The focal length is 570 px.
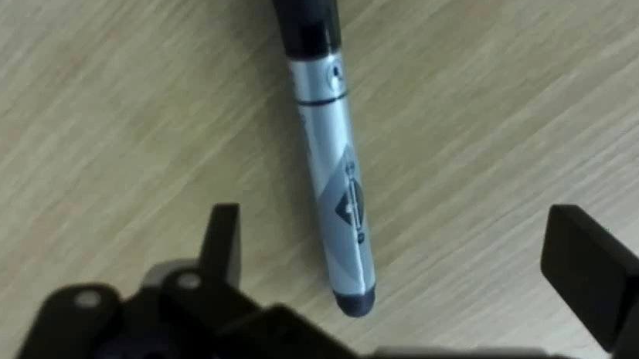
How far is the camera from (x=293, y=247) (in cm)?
19.8

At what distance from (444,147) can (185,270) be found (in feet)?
0.339

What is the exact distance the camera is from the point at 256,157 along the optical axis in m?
0.180

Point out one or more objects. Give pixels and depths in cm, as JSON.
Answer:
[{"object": "whole marker", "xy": [325, 113], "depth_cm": 15.7}]

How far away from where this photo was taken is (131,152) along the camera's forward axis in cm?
17.4

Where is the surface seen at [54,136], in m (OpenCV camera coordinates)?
(-0.081, -0.013, 0.168)

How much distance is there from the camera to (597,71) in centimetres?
18.1

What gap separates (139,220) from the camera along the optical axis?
7.30 inches

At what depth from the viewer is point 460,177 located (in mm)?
194

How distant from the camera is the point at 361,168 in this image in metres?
0.187

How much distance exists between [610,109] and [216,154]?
127mm

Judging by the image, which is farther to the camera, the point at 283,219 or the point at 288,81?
the point at 283,219

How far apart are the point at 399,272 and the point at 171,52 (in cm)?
11.3

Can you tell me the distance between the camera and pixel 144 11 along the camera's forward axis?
0.506 ft

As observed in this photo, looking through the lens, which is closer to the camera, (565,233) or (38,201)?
(565,233)

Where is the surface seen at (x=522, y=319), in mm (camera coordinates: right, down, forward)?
(79, 54, 228)

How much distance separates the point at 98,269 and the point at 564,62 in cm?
16.6

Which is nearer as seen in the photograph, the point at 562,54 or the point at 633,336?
the point at 633,336
